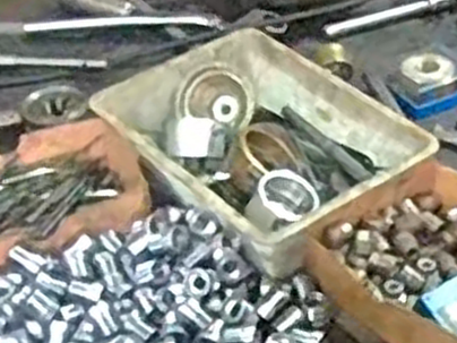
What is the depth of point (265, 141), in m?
0.688
